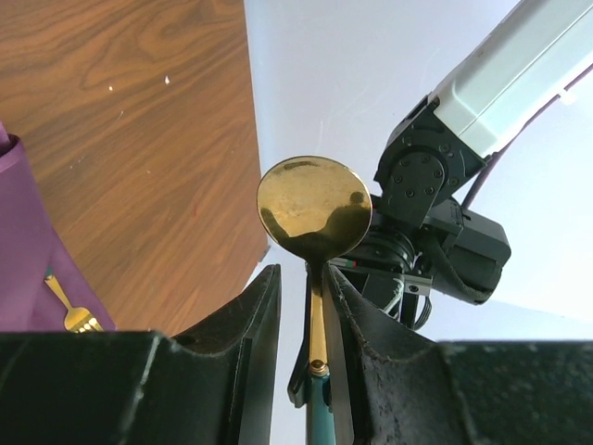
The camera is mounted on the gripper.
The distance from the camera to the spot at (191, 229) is 54.5 centimeters.
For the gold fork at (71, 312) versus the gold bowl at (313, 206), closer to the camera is the gold bowl.
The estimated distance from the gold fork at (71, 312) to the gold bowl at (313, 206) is 31.2 centimeters.
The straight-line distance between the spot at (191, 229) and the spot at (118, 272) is 14.9 centimeters.
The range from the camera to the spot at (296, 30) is 58.5 centimeters.
